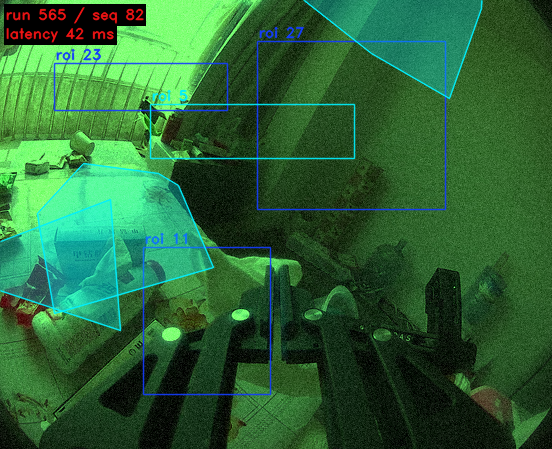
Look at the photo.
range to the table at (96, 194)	13.7 in
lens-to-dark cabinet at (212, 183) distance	44.0 in
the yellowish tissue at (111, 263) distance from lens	7.0 in
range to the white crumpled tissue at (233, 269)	5.0 in
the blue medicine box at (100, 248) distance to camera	8.2 in
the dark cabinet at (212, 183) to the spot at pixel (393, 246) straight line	49.7 in
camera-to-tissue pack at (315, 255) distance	58.2 in
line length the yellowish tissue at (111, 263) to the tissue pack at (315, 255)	54.4 in
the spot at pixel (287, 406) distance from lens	8.2 in
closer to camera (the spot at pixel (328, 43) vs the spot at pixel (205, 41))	the spot at pixel (328, 43)
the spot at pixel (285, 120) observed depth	51.1 in
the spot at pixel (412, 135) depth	52.3 in
